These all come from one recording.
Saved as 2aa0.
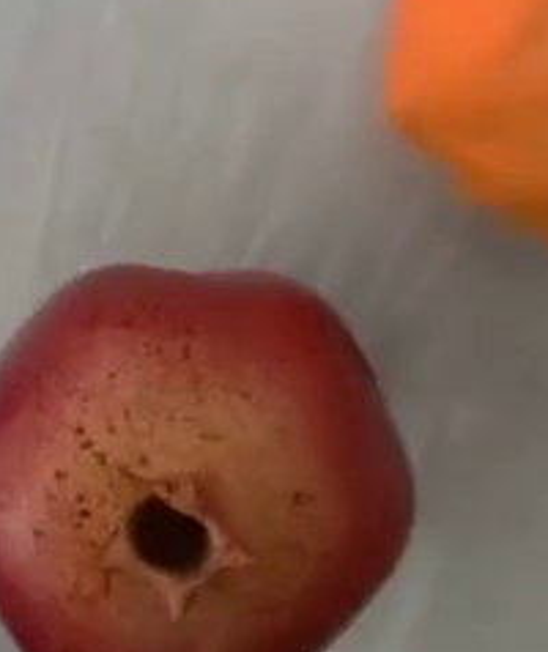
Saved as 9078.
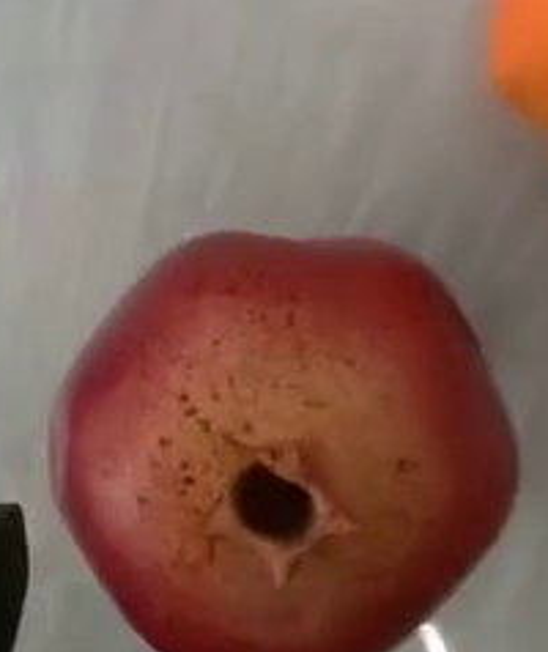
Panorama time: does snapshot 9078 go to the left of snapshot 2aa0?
yes
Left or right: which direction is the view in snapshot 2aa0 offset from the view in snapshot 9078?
right
